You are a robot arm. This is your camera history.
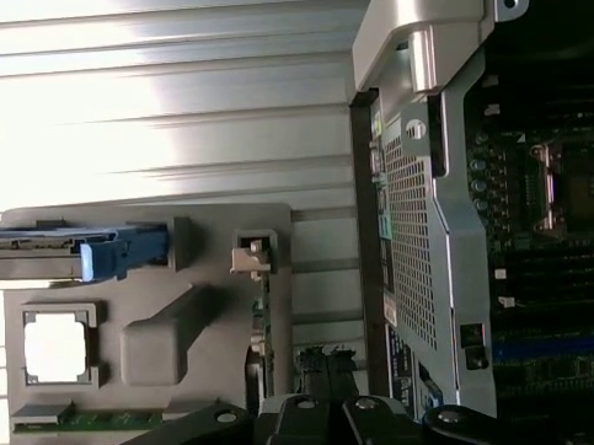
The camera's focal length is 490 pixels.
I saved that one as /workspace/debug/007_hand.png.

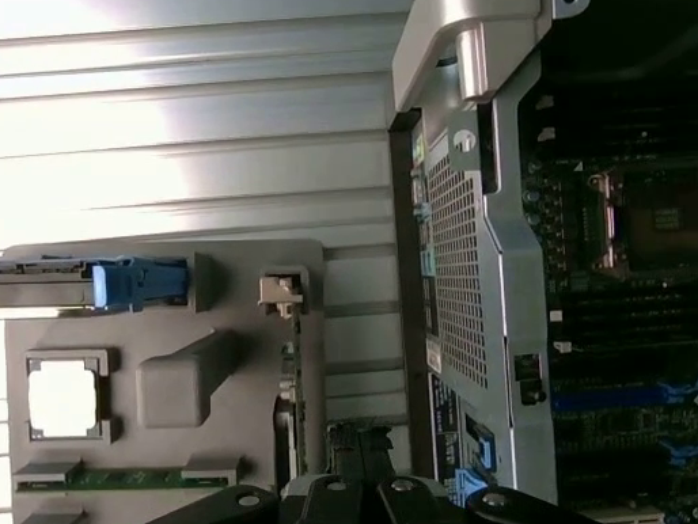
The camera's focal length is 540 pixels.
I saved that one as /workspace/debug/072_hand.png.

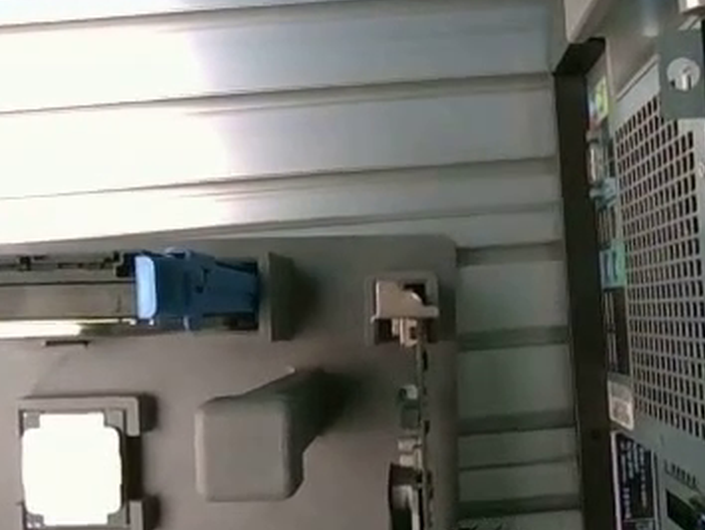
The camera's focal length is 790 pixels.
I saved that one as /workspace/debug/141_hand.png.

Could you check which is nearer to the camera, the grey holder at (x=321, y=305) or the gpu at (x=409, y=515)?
gpu
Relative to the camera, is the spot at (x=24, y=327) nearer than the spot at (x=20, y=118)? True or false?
True.
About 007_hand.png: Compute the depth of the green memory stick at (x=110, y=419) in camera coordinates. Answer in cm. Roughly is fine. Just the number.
35
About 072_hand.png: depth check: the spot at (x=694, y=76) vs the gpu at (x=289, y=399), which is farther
spot at (x=694, y=76)
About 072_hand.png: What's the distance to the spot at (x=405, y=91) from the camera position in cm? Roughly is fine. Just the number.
29
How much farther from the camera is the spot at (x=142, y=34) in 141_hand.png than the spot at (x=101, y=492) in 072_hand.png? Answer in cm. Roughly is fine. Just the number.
6
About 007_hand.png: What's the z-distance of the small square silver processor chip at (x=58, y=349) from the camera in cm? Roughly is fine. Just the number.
35
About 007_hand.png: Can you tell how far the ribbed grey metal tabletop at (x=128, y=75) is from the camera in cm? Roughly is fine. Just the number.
37
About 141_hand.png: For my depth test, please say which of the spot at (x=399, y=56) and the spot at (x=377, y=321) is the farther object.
spot at (x=399, y=56)
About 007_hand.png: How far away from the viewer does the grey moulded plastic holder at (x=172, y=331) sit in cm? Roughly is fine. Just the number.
23
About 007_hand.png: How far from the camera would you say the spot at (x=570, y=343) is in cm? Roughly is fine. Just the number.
35
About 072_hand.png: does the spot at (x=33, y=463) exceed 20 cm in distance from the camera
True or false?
True.
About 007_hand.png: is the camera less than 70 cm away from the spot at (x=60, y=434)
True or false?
True.
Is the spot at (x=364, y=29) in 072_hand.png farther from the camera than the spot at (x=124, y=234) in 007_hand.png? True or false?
True.
